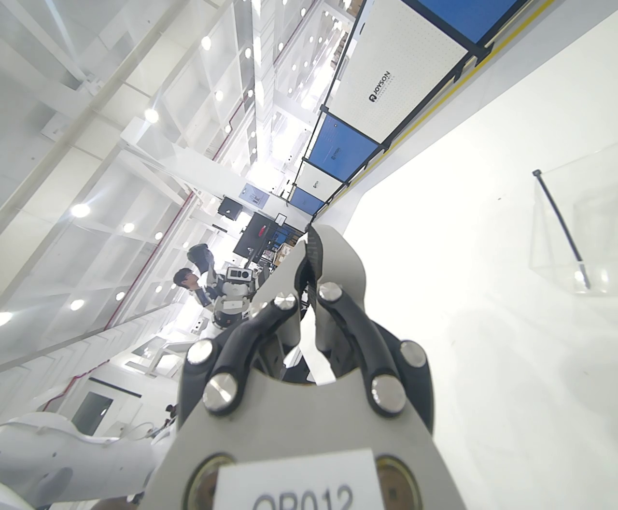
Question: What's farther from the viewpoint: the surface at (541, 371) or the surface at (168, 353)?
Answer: The surface at (168, 353)

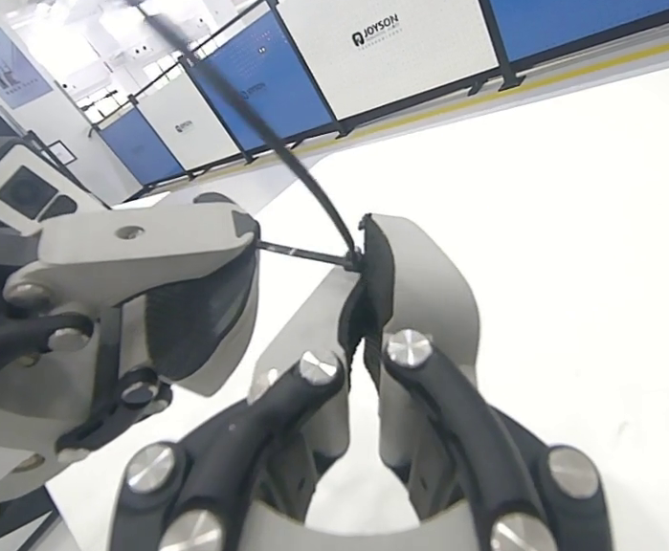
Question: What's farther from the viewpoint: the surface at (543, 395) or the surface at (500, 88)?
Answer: The surface at (500, 88)

